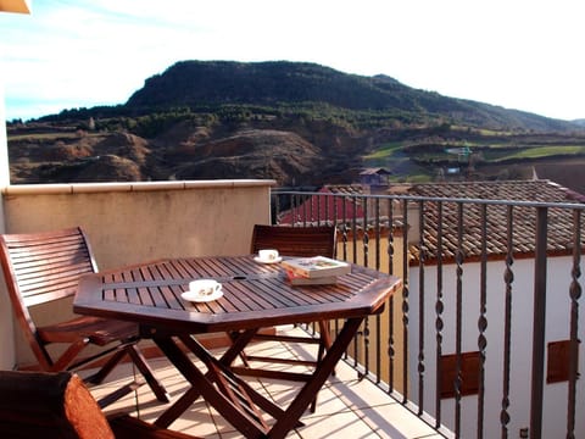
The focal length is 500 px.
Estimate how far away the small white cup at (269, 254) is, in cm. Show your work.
Endpoints: (257, 255), (278, 255)
Physical size ≈ 10.2 cm
Apparent size = 278 − 257 = 21 px
Distance = focal length × physical size ÷ apparent size = 500 × 10.2 ÷ 21 = 242.9 cm
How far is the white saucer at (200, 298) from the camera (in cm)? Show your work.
Endpoints: (180, 296), (223, 296)
Physical size ≈ 14.3 cm
Apparent size = 223 − 180 = 43 px
Distance = focal length × physical size ÷ apparent size = 500 × 14.3 ÷ 43 = 166.3 cm
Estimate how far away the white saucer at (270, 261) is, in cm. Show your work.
Endpoints: (253, 259), (282, 259)
Physical size ≈ 13.8 cm
Apparent size = 282 − 253 = 29 px
Distance = focal length × physical size ÷ apparent size = 500 × 13.8 ÷ 29 = 237.9 cm
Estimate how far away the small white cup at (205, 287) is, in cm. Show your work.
Endpoints: (188, 287), (222, 287)
Physical size ≈ 11.7 cm
Apparent size = 222 − 188 = 34 px
Distance = focal length × physical size ÷ apparent size = 500 × 11.7 ÷ 34 = 172.1 cm
